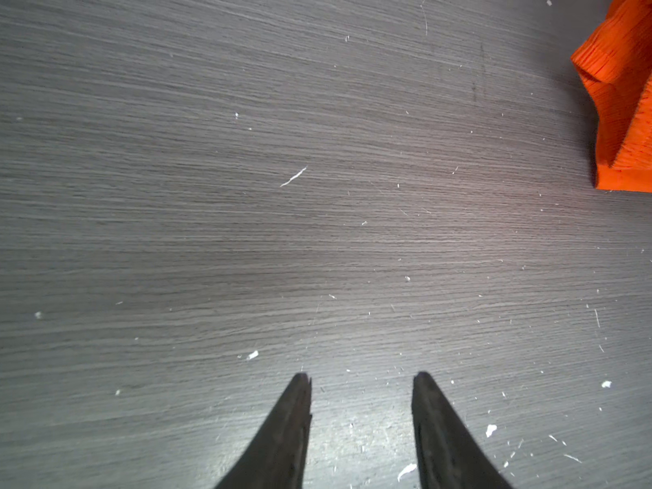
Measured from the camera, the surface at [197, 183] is 196 mm away.
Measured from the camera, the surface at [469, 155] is 238 mm away.
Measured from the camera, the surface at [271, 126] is 209 mm away.
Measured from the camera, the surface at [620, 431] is 234 mm away.
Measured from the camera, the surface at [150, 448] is 175 mm away.
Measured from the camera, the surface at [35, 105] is 186 mm away.
